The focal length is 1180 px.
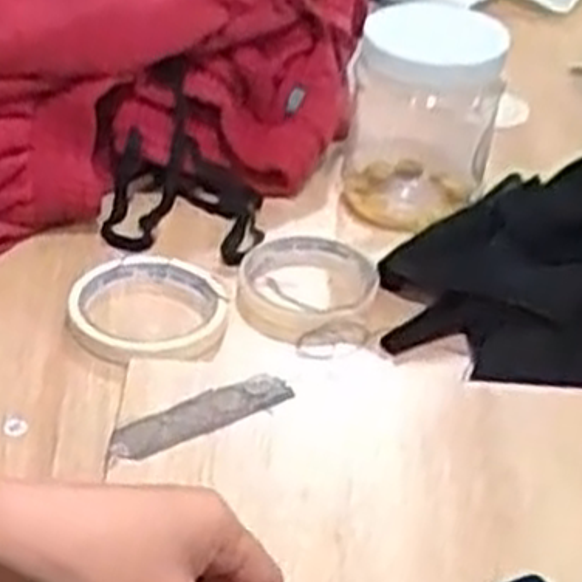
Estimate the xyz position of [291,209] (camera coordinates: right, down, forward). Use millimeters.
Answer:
(0, -55, 821)

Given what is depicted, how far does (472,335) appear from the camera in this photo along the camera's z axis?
28.12 inches

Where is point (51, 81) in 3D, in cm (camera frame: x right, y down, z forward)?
(-15.4, -13.4, 76.7)

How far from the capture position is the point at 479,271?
749mm

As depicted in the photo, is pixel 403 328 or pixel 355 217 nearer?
pixel 403 328

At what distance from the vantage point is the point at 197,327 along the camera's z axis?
0.704 metres

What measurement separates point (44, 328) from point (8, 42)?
0.188m

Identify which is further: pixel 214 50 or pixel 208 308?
pixel 214 50

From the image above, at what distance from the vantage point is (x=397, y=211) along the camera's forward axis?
32.08 inches

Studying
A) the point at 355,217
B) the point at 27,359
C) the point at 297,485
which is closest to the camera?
the point at 297,485

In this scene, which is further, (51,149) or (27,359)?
(51,149)

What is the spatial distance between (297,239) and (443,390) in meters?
0.190

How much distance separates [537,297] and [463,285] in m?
0.046

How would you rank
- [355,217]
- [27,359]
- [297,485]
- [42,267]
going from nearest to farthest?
1. [297,485]
2. [27,359]
3. [42,267]
4. [355,217]

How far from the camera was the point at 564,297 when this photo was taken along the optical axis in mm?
742

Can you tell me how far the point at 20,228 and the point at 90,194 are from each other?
52mm

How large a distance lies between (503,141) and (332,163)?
195mm

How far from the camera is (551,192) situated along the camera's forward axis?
0.768 meters

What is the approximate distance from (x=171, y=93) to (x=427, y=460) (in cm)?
34.5

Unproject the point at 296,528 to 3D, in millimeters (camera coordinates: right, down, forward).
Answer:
(3, 107, 530)

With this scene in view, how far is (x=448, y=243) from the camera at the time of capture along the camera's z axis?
78.2cm

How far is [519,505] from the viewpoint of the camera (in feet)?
1.804

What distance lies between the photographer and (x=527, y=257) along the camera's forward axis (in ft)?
2.510
